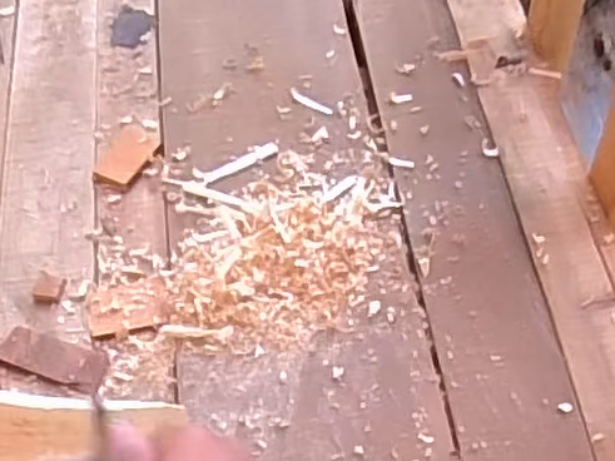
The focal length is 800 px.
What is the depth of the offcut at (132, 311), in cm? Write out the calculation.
Opposite edges: (87, 316), (168, 300)
Real size ≈ 6.8 cm
Size in the image = √((168 − 87)² + (316 − 300)²) = 83 px
Depth = focal length × real size / size in the image = 800 × 6.8 / 83 = 65.5 cm
